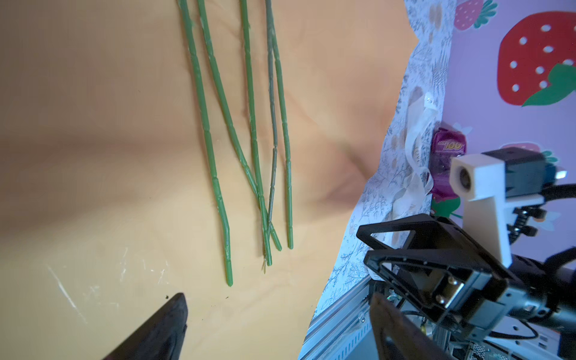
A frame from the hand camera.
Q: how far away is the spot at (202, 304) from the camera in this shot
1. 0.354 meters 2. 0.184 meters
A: 2
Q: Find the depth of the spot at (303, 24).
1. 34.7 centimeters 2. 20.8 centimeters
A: 2
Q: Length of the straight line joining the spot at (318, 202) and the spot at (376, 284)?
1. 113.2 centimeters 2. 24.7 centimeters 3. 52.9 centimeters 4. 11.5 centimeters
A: 2
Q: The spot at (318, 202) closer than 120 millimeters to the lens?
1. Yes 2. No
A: 2
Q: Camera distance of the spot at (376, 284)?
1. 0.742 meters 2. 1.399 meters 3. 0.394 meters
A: 3
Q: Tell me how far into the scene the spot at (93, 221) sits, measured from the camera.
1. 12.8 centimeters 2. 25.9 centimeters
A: 1
